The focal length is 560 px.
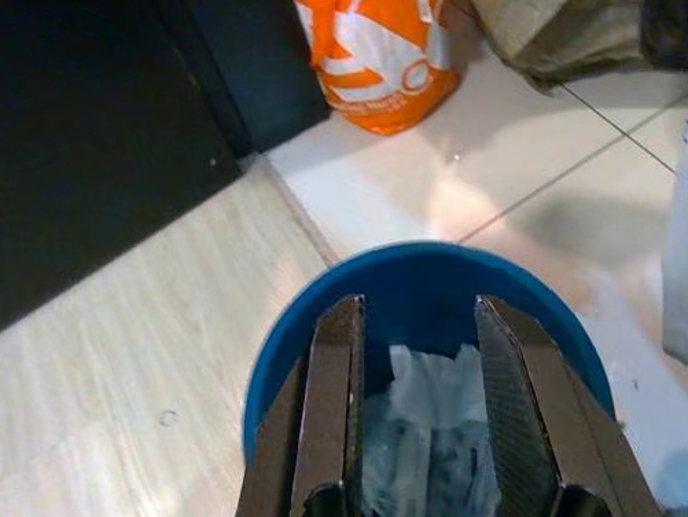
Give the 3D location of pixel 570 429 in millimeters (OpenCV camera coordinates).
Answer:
(30, 23, 74)

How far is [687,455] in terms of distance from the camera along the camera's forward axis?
2.055 feet

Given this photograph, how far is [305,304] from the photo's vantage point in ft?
1.628

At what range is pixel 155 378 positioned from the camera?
2.673 feet

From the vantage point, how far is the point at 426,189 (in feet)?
2.899

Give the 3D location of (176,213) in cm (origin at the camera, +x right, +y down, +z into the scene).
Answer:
(-27.4, -7.4, 93.5)

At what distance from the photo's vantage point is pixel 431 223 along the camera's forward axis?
2.793 ft

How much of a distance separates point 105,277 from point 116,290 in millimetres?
37

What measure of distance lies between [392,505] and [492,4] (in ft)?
2.180

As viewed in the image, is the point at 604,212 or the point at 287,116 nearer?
the point at 604,212

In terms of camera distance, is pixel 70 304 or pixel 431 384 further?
pixel 70 304

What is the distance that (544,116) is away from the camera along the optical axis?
90.9 centimetres

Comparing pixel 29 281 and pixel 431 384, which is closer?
pixel 431 384

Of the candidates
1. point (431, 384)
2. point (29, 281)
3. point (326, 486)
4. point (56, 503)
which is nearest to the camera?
point (326, 486)

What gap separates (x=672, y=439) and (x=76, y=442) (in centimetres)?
76.6

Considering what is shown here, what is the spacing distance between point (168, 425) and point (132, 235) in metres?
0.314

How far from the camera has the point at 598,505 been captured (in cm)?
6.6

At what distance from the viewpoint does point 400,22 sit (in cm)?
76.1

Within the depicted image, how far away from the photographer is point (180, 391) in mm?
798

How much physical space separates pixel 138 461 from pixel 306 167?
1.662 feet

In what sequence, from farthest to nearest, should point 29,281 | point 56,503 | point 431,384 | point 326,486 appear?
point 29,281 → point 56,503 → point 431,384 → point 326,486

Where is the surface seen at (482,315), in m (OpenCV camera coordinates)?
(0.027, 0.011, 0.108)

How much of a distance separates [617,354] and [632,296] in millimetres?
88
